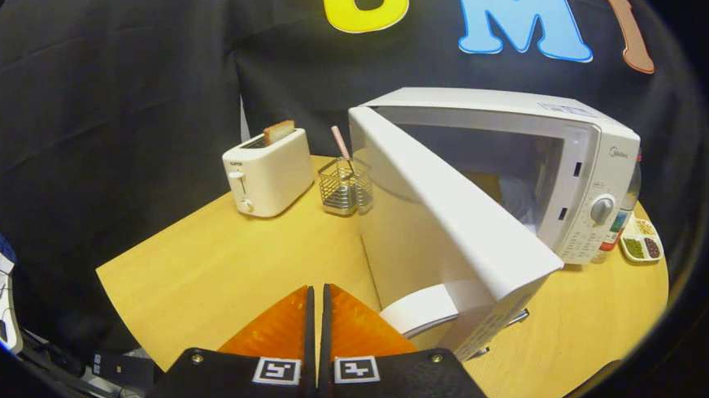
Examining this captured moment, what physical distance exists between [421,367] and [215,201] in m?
0.68

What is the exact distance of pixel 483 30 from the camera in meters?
0.45

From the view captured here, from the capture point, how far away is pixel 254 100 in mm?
873

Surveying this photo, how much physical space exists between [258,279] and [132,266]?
29.4 centimetres

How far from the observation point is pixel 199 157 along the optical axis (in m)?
0.80

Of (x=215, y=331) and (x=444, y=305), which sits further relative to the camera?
(x=215, y=331)

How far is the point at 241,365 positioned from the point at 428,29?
74.7 centimetres

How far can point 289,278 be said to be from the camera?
37.8cm

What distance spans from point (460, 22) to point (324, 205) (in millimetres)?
602

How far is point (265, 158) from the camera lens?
467 millimetres

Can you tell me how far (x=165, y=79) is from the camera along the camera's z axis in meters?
0.60

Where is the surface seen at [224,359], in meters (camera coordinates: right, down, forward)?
(-0.039, 0.060, 0.063)

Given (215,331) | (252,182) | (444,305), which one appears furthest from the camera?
(252,182)

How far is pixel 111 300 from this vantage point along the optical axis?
0.945 ft

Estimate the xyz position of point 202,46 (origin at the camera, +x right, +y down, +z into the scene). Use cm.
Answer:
(-51.4, -61.0, 67.0)

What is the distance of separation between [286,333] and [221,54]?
1034 millimetres

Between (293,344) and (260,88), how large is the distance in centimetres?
96.3

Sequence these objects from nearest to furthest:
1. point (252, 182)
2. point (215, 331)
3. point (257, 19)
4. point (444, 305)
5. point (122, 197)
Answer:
point (444, 305)
point (215, 331)
point (252, 182)
point (122, 197)
point (257, 19)

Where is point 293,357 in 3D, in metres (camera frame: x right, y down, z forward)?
(-0.019, 0.064, 0.076)

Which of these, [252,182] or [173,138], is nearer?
[252,182]

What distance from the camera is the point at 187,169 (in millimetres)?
771

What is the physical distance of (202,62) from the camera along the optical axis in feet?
2.27
